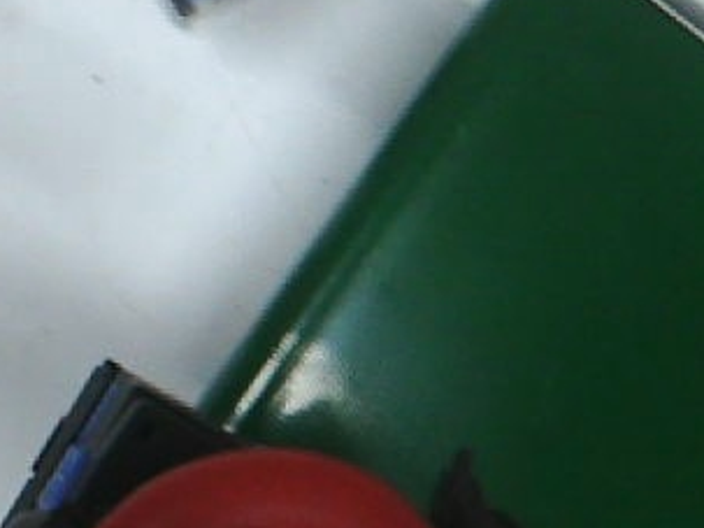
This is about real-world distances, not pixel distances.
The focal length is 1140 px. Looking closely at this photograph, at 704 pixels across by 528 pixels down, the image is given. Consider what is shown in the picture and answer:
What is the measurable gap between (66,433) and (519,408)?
9.6 cm

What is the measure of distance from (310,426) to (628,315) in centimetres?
6.6

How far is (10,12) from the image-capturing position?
0.264 metres

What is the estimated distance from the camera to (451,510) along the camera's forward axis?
0.126 m

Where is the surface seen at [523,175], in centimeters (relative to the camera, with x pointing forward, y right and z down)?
(22.1, 3.2, -1.7)

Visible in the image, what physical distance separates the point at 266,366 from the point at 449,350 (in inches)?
1.38

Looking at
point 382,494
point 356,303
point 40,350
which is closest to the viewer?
point 382,494

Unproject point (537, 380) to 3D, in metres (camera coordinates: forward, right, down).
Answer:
(0.222, 0.035, 0.022)

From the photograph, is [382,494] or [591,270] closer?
[382,494]

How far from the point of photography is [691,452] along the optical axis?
22.9cm

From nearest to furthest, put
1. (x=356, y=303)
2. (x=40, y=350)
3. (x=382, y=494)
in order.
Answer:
(x=382, y=494), (x=356, y=303), (x=40, y=350)

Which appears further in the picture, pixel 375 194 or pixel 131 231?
pixel 131 231

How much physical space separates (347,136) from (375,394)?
0.088 meters

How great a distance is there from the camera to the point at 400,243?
216mm

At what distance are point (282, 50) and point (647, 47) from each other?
90mm

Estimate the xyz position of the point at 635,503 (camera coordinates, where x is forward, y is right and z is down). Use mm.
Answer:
(227, 55, 47)

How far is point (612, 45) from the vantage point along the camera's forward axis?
0.735 ft

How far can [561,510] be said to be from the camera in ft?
0.731

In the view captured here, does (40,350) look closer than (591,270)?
No

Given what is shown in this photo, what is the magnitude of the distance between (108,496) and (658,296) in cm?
12.5

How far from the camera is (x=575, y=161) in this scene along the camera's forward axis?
0.731ft

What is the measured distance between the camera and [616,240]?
0.225 metres

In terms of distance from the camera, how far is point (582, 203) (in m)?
0.223
